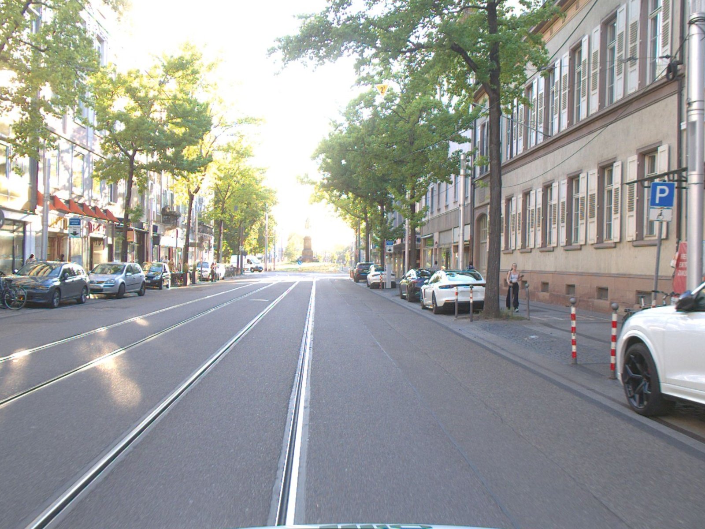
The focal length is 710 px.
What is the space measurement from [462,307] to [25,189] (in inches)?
866

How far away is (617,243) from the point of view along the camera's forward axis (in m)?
22.1

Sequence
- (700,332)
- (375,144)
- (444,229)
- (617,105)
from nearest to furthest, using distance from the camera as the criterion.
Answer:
(700,332)
(617,105)
(375,144)
(444,229)

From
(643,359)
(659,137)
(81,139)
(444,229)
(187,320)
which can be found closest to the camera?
(643,359)

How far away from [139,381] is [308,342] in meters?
5.47

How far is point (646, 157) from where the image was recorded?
2062 cm

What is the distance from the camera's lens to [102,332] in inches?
585

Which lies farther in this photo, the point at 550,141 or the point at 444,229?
the point at 444,229

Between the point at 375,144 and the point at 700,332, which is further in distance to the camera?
the point at 375,144

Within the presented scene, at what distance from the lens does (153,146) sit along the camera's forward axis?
34.4 meters

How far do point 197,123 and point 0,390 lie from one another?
3040 cm

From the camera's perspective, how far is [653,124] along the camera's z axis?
783 inches

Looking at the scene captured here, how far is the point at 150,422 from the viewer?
678cm

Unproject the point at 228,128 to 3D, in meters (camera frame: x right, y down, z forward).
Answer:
(-9.54, -9.97, 54.26)

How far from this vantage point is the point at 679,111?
59.3 ft

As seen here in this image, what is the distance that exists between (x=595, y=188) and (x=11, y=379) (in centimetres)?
1956

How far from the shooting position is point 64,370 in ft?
31.7

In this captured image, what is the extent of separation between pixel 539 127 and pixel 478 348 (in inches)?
715

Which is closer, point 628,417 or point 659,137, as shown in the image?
point 628,417

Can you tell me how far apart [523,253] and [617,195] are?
10.0 metres

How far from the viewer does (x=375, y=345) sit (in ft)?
44.1

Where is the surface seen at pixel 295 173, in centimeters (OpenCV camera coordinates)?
(-559, -858, 6992)

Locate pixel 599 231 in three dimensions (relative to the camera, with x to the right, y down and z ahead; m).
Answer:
(8.13, -1.04, 23.58)
